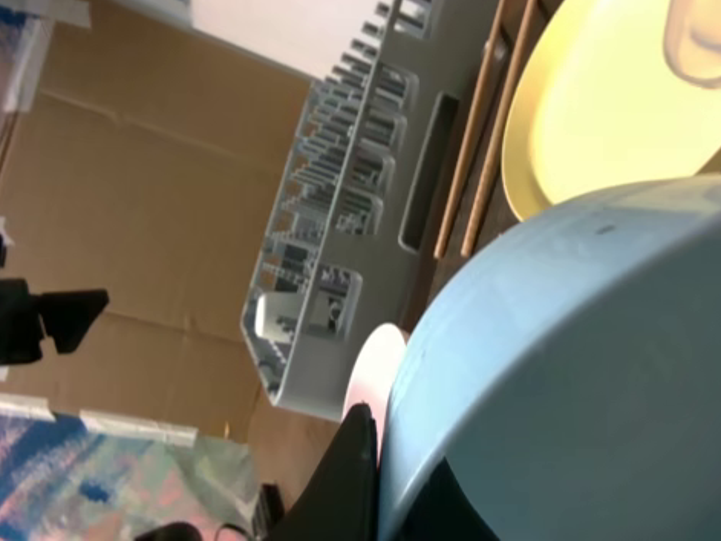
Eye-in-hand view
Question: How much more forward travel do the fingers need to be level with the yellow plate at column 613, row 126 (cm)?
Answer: 20.7 centimeters.

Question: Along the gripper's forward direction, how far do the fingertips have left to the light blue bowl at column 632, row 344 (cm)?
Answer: 2.4 centimeters.

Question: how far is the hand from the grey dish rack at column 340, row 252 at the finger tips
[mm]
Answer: 344 millimeters.

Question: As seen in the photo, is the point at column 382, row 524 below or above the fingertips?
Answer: Below.

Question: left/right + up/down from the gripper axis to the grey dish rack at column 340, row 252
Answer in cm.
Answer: Left: 3.5 centimeters; down: 10.0 centimeters.

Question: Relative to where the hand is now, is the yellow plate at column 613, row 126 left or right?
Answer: Right.

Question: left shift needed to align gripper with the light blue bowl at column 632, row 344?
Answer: Nope.

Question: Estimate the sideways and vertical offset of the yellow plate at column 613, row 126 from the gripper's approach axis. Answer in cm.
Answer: Right: 12.7 centimeters; up: 2.7 centimeters.

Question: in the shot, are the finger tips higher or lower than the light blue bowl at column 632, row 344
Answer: Lower.

